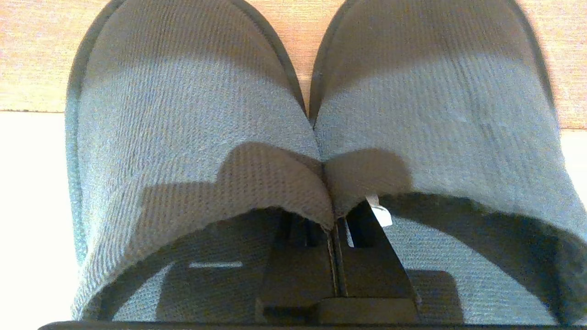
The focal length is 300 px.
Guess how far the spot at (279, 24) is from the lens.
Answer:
190 mm
